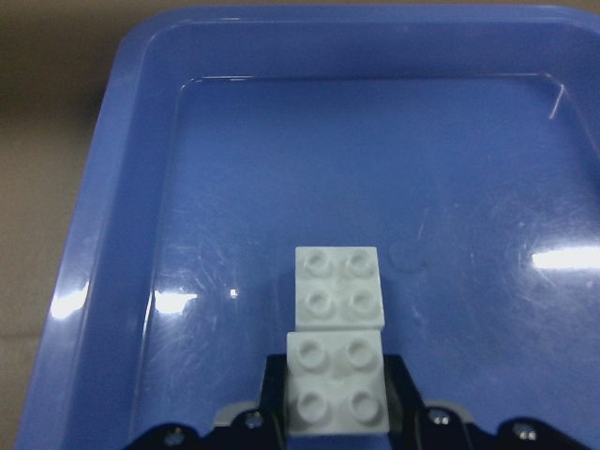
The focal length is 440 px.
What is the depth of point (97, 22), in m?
0.273
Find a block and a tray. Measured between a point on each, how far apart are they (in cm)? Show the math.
Block: pixel (338, 285), depth ≈ 16.2 cm
Tray: pixel (427, 135), depth ≈ 22.7 cm
Gap across the image ≈ 8.6 cm
Depth gap = 22.7 - 16.2 = 6.5 cm
Total distance = sqrt(gap across the image^2 + depth gap^2) = sqrt(8.6^2 + 6.5^2) = 10.8 cm
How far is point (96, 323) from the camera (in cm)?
15.0
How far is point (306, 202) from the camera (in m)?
0.204
